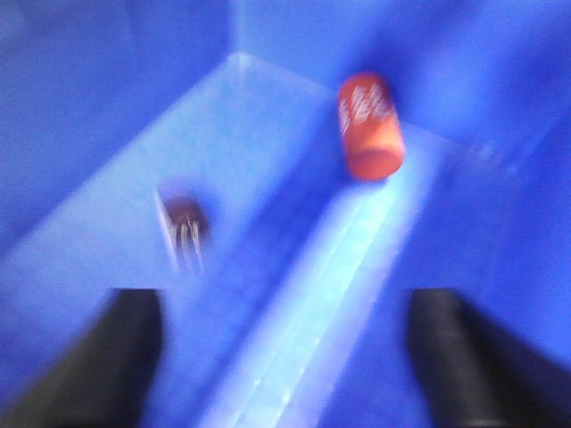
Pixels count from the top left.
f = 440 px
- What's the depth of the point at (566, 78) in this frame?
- The point at (566, 78) lies at roughly 308 mm from the camera.
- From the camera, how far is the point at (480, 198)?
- The depth of the point at (480, 198) is 375 mm.
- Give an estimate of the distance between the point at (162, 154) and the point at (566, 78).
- Measured point to point, the point at (162, 154) and the point at (566, 78) are 310 mm apart.
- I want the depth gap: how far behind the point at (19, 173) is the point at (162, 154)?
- The point at (162, 154) sits deeper in the scene than the point at (19, 173), by 87 mm.
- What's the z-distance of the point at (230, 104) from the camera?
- Along the camera's viewing axis, the point at (230, 104) is 421 mm out.
